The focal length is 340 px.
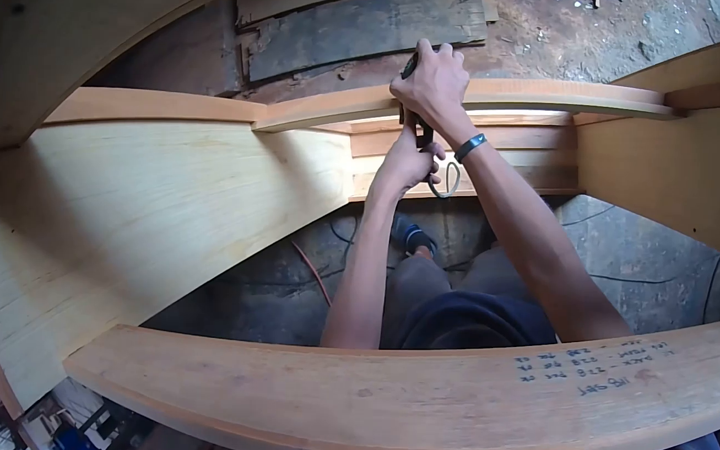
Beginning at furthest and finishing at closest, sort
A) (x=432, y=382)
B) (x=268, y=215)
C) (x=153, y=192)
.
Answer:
(x=268, y=215), (x=153, y=192), (x=432, y=382)

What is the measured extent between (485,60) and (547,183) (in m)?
0.571

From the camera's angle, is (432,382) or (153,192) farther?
(153,192)

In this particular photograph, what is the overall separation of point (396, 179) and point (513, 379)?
11.48 inches

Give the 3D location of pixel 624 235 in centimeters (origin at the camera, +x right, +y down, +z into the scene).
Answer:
(114.5, 2.7, 114.7)

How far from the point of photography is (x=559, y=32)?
44.76 inches

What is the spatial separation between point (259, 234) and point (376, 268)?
36.9 cm

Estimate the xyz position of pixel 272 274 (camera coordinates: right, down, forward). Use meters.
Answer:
(-0.433, 0.233, 1.611)

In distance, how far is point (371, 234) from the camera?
1.352ft

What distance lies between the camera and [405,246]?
138.1 cm

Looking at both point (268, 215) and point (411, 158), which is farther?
point (268, 215)

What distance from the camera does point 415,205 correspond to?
1349mm

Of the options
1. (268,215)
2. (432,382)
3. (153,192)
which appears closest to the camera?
(432,382)

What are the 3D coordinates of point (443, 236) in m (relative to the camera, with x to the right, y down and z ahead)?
(0.345, 0.045, 1.379)

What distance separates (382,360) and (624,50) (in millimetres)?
1723

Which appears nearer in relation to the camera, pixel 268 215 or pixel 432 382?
pixel 432 382

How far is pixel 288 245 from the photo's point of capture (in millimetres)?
1591

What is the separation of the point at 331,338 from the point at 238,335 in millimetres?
1710

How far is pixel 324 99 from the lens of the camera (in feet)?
2.091

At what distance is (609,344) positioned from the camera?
7.51 inches

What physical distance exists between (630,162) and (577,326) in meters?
0.711

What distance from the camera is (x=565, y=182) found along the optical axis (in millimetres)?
1149

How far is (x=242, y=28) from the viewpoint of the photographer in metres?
1.433
